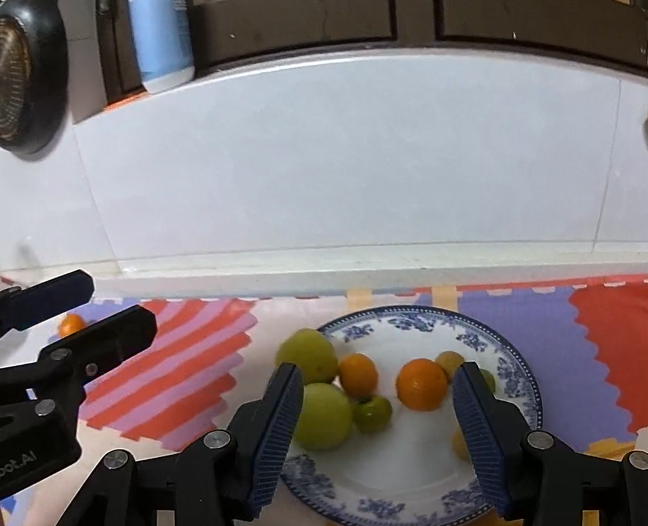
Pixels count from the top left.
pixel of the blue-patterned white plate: <408, 509>
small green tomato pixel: <371, 412>
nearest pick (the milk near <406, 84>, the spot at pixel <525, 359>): not in the image
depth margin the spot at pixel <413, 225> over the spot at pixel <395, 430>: 9.9 centimetres
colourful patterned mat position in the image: <637, 357>
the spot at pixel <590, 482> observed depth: 5.3 centimetres
